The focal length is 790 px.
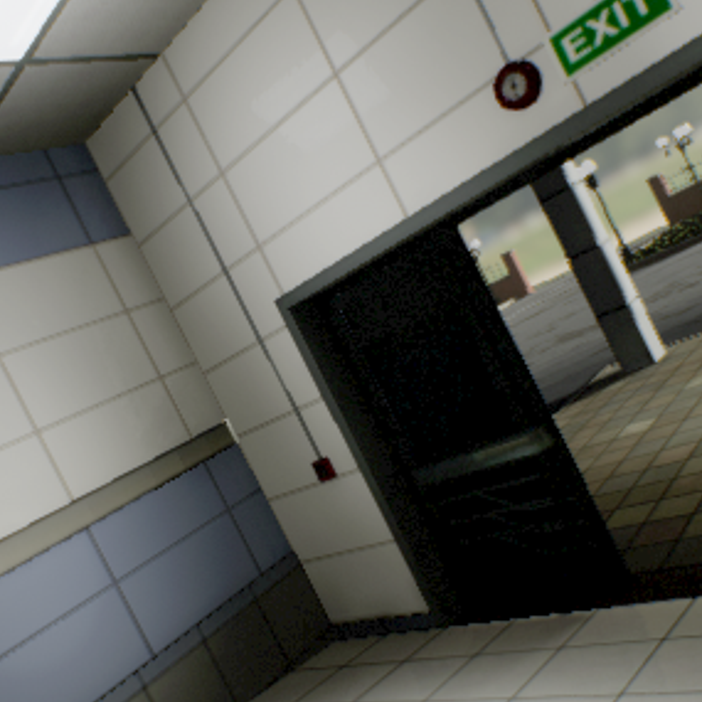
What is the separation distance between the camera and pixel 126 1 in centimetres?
405

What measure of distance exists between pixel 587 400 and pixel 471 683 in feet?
19.7

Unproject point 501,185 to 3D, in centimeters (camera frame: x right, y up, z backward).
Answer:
(72, 80, -414)

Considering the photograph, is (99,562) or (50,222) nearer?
(99,562)

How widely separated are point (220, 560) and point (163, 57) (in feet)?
10.4

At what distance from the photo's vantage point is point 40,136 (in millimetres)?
4931

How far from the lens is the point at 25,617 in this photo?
13.0 feet

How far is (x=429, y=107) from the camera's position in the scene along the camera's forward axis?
13.1 ft

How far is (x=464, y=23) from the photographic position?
12.4ft

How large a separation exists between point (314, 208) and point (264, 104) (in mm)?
636

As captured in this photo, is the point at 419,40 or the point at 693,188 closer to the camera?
the point at 419,40

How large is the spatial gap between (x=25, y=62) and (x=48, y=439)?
2054mm

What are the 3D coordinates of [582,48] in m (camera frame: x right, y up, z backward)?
(0.93, 1.24, -3.54)

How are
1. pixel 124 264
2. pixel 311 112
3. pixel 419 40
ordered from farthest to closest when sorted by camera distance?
pixel 124 264, pixel 311 112, pixel 419 40

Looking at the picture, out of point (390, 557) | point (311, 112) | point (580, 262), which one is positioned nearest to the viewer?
point (311, 112)

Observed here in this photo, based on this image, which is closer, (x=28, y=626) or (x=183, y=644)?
(x=28, y=626)

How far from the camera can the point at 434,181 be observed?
13.4ft

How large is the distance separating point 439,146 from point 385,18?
66cm

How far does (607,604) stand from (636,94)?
2.49m

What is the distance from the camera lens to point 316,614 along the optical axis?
5.40 metres

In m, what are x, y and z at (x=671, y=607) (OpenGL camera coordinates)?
(1.50, -1.24, -3.89)

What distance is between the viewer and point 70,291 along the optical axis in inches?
194

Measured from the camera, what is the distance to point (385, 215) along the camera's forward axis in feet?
14.1
